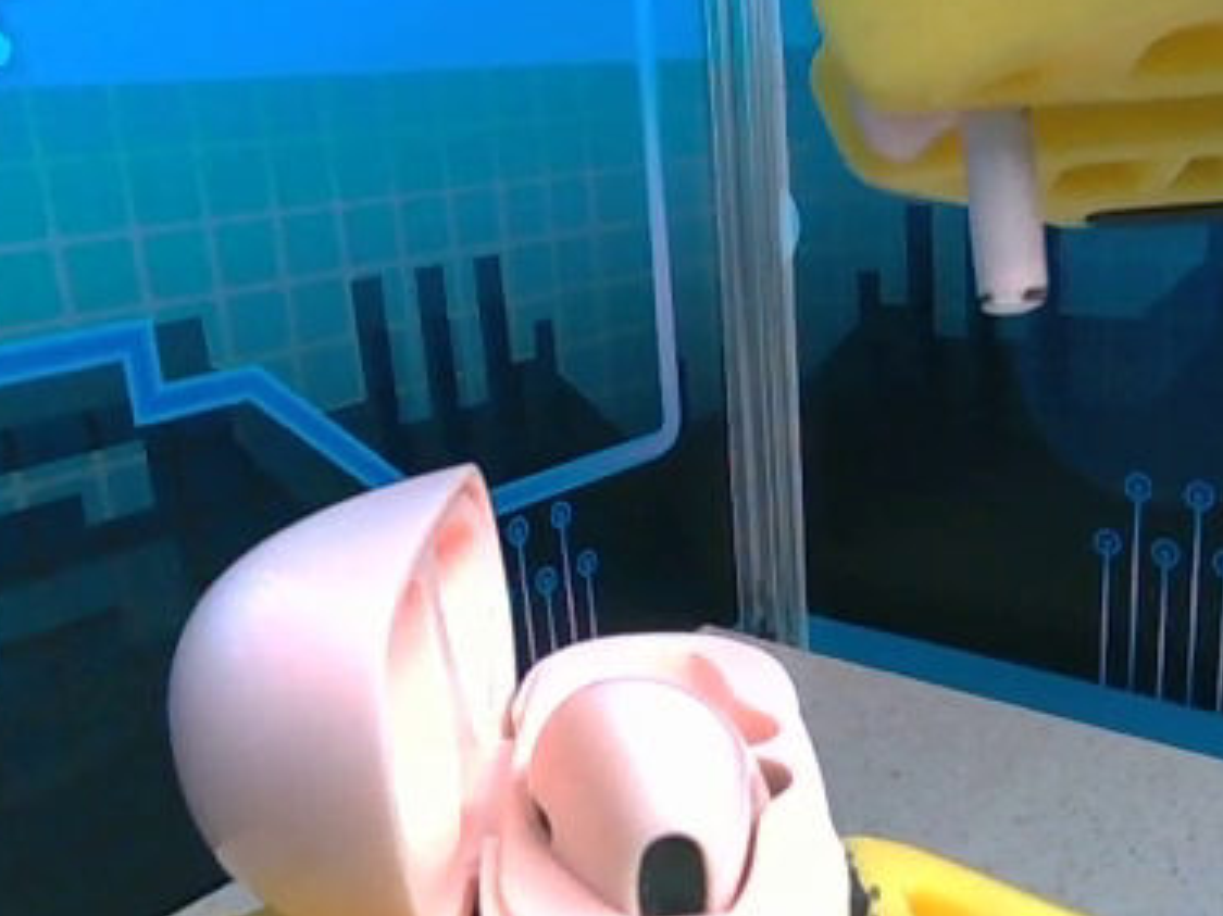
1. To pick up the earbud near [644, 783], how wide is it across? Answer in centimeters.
1.3
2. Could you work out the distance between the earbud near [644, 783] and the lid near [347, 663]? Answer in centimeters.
1.6
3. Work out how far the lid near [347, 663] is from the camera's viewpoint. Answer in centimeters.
6.4
